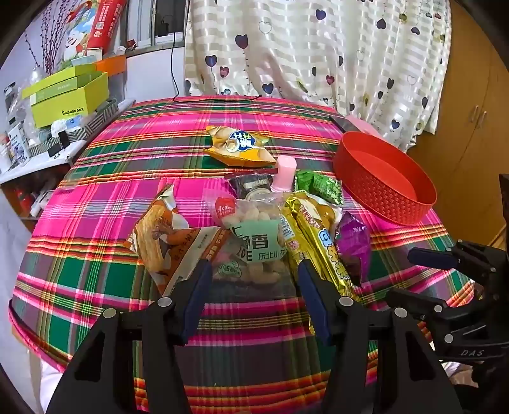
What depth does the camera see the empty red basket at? 0.233m
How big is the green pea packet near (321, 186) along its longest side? 0.067m
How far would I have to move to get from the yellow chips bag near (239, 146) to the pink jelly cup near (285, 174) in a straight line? 0.074m
